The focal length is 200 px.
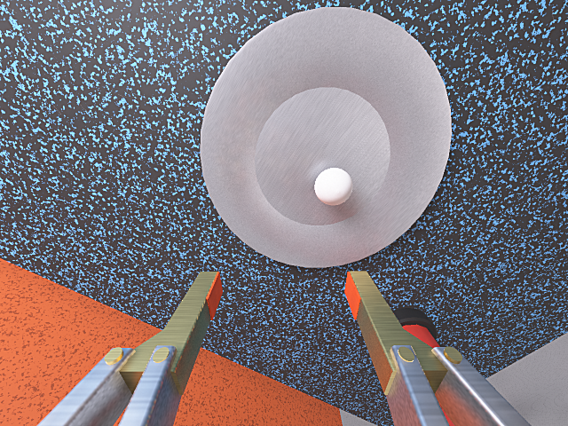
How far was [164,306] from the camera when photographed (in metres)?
0.31

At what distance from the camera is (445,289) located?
11.89 inches

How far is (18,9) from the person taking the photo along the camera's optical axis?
181mm

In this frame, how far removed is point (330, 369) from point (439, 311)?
8.42 inches

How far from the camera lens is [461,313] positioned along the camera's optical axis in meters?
0.32

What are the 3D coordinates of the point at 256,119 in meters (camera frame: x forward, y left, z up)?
(0.209, 0.028, 0.097)

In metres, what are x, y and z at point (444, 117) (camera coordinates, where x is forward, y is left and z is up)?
(0.201, -0.159, 0.094)

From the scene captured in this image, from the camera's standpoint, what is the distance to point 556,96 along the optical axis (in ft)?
0.68

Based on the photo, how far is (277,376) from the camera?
37.8 cm

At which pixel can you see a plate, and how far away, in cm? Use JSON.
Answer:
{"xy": [318, 122], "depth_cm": 21.3}

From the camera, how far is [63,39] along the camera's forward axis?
189 millimetres

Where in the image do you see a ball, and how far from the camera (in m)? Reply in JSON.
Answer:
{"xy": [334, 186], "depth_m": 0.199}

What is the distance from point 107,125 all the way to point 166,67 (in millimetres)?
91

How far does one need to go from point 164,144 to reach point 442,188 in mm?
327

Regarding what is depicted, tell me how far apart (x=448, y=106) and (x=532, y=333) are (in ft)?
1.37

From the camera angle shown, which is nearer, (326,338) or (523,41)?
(523,41)

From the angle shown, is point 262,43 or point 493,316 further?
point 493,316

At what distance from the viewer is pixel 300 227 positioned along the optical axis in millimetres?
257

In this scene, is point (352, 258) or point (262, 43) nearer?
point (262, 43)
